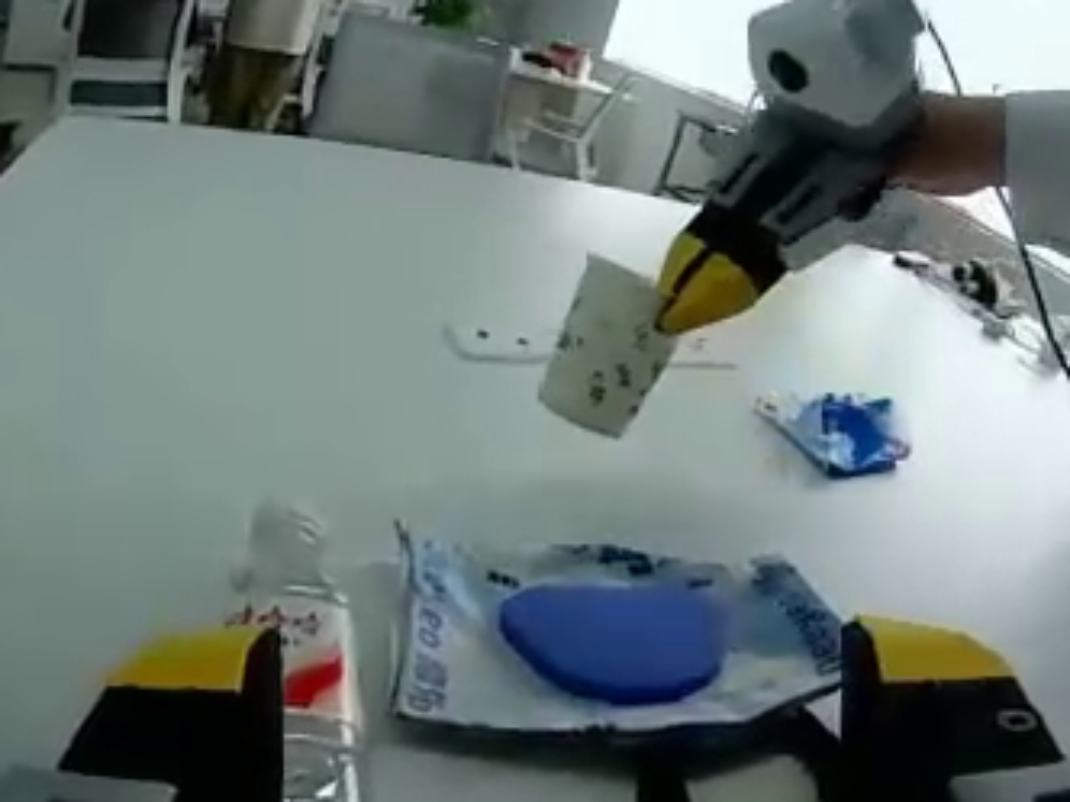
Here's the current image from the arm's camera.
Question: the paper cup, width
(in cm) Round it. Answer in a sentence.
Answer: The width of the paper cup is 5 cm.

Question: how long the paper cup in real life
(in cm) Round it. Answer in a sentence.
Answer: The physical length of the paper cup comes to roughly 8 cm.

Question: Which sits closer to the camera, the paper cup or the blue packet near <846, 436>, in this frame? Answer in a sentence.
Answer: Of the paper cup and the blue packet near <846, 436>, the camera is closer to the paper cup.

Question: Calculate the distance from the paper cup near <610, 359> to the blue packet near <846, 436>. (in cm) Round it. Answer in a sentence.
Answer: The segment joining the paper cup near <610, 359> and the blue packet near <846, 436> has a length of 33 cm.

